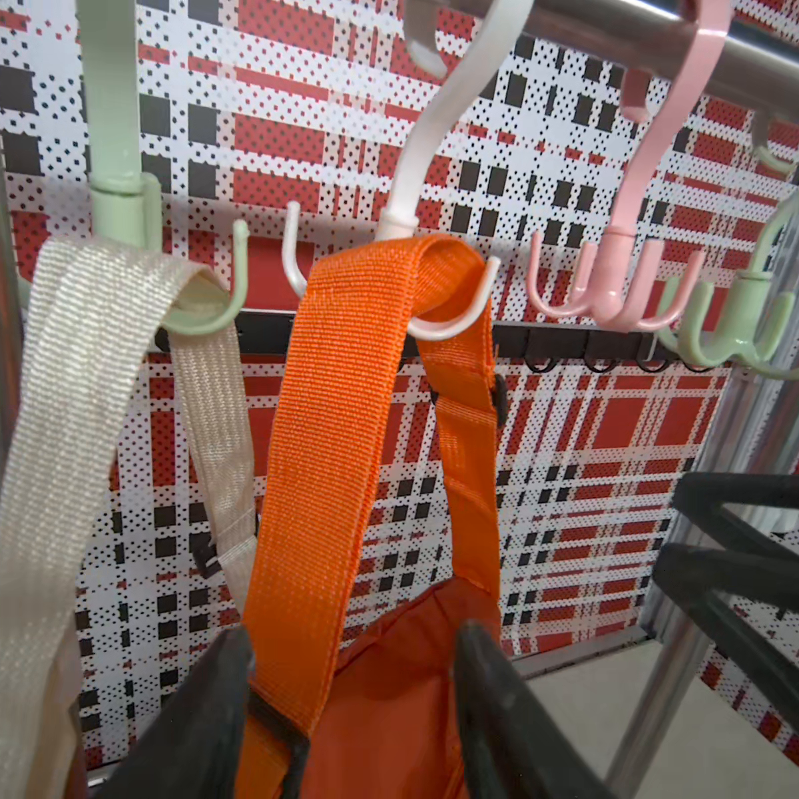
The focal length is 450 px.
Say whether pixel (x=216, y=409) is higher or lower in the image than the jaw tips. higher
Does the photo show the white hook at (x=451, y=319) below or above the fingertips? above
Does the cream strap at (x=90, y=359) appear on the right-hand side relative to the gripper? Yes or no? no
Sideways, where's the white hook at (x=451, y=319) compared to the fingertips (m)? 0.044 m right
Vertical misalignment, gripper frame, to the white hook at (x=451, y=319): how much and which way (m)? 0.028 m up
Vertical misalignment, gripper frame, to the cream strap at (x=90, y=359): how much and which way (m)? 0.050 m up
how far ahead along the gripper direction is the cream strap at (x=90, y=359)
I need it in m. 0.029 m
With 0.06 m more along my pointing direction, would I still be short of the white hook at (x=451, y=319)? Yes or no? yes
